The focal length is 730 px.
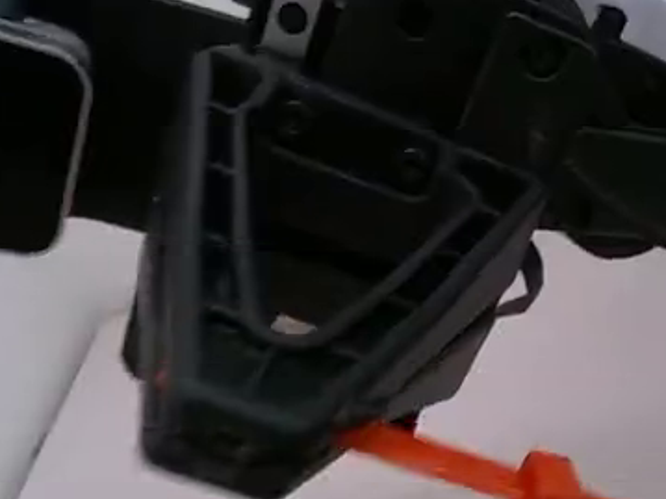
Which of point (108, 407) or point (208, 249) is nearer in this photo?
point (208, 249)

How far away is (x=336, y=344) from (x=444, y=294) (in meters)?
0.021

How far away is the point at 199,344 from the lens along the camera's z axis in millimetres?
74

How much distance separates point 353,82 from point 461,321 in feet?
0.190

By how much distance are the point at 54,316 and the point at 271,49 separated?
79.2cm

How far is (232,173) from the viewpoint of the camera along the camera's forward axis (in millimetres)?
104

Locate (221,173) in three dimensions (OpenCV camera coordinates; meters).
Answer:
(-0.015, -0.010, 0.104)

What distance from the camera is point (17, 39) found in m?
0.140

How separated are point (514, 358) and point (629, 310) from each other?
113 millimetres

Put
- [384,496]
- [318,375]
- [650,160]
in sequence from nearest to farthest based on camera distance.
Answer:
[318,375] < [650,160] < [384,496]

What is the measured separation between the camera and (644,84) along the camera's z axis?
0.214m

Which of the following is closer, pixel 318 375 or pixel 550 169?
pixel 318 375

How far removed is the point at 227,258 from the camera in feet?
0.298

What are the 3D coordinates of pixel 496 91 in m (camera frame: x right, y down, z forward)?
(0.030, -0.029, 0.132)

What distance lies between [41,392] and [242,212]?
757 millimetres

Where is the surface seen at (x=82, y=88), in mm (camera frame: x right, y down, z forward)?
(-45, -29, 144)

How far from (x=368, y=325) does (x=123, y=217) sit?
0.097 metres

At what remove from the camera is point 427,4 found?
0.455 ft

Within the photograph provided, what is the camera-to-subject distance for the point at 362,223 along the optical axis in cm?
12.7

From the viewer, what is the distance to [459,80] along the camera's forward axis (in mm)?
141

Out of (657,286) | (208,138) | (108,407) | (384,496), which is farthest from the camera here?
(108,407)

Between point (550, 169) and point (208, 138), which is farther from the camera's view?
point (550, 169)

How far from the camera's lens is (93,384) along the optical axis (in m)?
0.804
